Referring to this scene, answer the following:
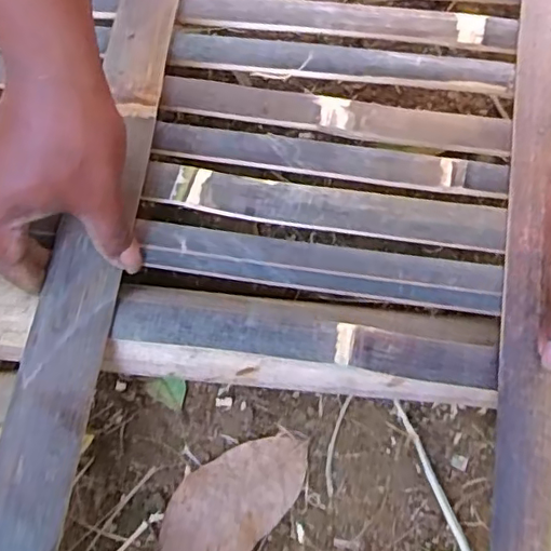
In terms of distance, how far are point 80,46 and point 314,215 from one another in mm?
173

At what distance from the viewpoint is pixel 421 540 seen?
0.422m

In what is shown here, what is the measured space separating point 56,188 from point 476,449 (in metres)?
0.323

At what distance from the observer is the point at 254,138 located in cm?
42.2

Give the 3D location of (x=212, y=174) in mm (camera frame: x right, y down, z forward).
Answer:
(-43, -68, 414)

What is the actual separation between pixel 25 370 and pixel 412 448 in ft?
0.846

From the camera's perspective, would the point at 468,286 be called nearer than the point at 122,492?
Yes

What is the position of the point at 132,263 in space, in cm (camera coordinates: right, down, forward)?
(-9.0, -0.8, 38.9)

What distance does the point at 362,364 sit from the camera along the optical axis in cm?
37.5

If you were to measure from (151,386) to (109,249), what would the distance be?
0.403 ft

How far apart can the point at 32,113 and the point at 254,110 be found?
156 mm

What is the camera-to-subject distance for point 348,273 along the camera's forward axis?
1.260 feet

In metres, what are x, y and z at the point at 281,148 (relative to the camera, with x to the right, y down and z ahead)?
(0.004, -0.086, 0.416)

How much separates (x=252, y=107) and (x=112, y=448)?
0.257m

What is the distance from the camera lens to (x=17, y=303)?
0.398m

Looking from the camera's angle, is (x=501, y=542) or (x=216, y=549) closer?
(x=501, y=542)

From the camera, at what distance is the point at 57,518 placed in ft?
1.166

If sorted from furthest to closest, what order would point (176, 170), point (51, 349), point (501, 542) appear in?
point (176, 170), point (51, 349), point (501, 542)

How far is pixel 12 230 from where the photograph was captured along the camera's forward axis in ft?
1.115

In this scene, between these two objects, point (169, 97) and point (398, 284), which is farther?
point (169, 97)

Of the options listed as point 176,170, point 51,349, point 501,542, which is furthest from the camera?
point 176,170

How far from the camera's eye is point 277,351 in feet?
1.251

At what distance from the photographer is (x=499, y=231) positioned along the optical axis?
1.264 feet
